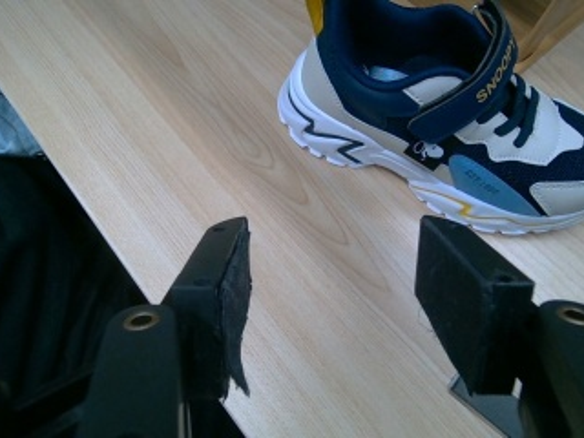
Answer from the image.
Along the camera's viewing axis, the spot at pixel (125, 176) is 281 mm out.
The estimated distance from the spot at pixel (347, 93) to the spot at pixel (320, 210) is 80 mm.
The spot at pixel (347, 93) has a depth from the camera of 222 mm.
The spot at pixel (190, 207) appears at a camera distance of 271 mm.
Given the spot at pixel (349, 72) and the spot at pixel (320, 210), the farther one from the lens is the spot at pixel (320, 210).
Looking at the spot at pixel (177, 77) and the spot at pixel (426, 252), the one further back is the spot at pixel (177, 77).
